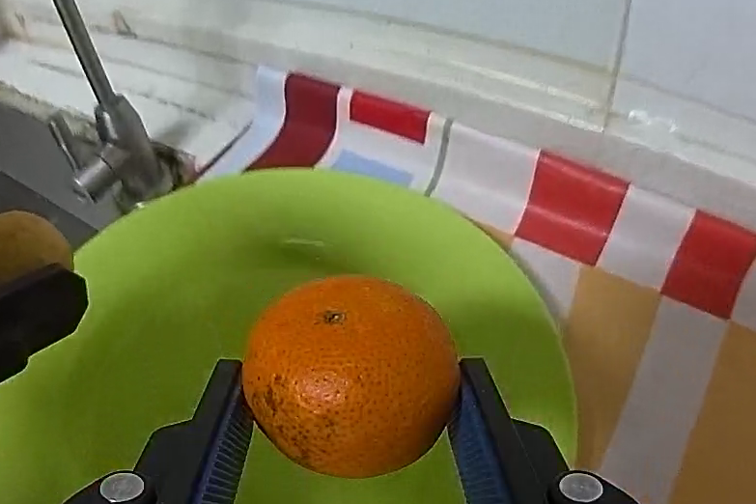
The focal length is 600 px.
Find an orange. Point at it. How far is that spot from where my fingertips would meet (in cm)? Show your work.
Where the fingertips would meet: pixel (355, 379), depth ≈ 12.9 cm
Orange: pixel (349, 359), depth ≈ 9.8 cm
Forward = object depth − fingertip depth = 9.8 − 12.9 = -3.1 cm
Right of the fingertips ≈ -0.1 cm
Down from the fingertips ≈ -1.2 cm
Straight-line distance = √(forward² + right² + down²) = √((-3.1)² + (-0.1)² + (-1.2)²) = 3.3 cm
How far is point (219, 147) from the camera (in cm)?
31.7
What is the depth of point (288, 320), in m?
0.106
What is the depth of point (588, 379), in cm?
20.3
